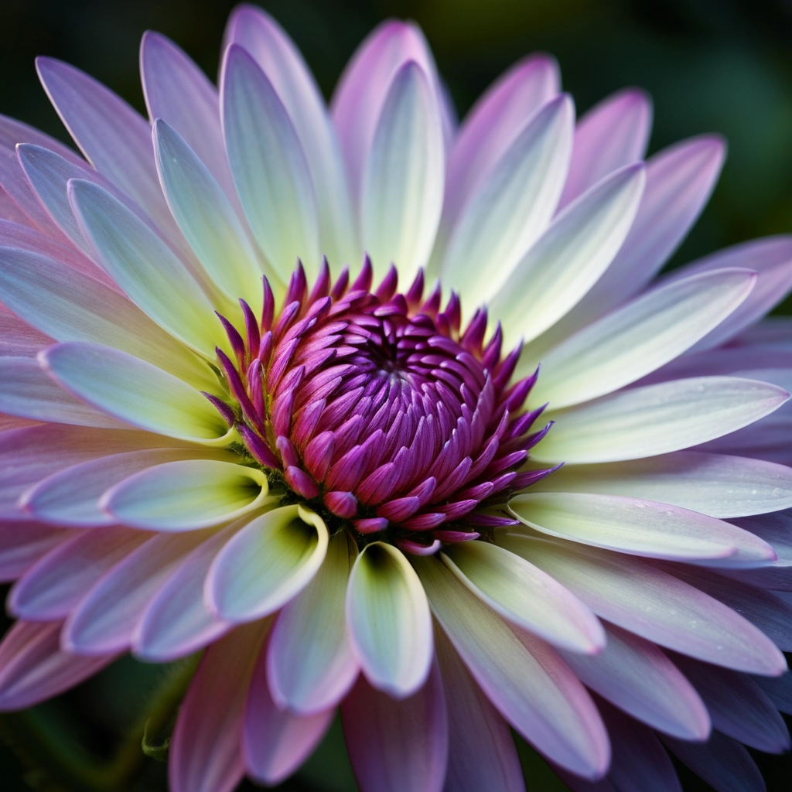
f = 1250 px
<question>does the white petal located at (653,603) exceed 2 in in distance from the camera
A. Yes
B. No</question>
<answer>A</answer>
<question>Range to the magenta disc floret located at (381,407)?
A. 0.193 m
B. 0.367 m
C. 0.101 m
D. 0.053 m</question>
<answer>C</answer>
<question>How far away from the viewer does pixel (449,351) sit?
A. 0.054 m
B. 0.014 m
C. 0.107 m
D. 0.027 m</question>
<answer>C</answer>
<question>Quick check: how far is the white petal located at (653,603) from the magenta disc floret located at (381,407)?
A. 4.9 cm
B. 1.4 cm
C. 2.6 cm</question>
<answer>C</answer>
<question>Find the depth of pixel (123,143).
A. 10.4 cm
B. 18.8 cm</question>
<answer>A</answer>
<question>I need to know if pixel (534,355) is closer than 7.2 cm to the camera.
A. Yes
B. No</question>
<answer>B</answer>
